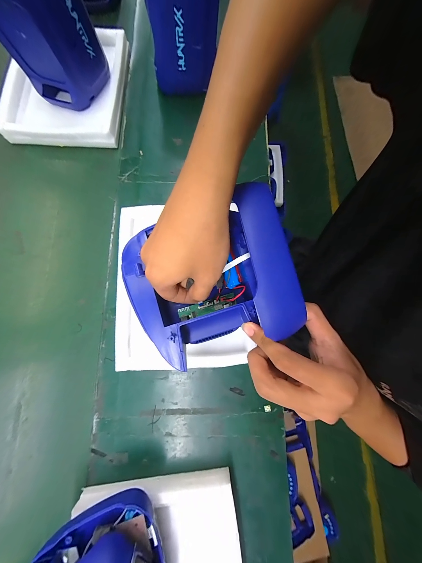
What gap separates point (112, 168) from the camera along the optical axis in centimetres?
51.2

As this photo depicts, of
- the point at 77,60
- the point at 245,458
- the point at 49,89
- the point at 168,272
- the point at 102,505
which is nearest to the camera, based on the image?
the point at 168,272

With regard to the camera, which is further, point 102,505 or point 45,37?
point 45,37

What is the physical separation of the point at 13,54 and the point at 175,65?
368 millimetres

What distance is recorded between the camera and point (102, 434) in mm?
394

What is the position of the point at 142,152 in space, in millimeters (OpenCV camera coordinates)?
(-188, -353, 522)

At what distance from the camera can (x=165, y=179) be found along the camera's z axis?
508mm

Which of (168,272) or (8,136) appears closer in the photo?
(168,272)

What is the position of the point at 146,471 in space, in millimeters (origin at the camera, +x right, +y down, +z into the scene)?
(-130, 381, 384)

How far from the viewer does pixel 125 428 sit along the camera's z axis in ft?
1.304

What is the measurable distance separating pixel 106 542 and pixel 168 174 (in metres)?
0.714

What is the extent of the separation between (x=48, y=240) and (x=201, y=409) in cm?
54.6

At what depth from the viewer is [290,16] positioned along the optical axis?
22.2 cm

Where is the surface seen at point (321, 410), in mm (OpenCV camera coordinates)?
(94, 109, 162)

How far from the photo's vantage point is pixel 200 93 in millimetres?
548

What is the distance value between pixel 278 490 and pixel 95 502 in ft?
1.114

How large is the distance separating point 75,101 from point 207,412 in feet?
2.757

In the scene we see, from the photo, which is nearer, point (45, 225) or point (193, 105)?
point (45, 225)

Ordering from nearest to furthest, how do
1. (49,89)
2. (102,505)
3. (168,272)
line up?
(168,272), (102,505), (49,89)

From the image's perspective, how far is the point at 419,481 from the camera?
0.871 ft

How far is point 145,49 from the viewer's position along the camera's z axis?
0.593 metres

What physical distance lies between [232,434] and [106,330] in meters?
0.349

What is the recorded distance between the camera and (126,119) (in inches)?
21.14
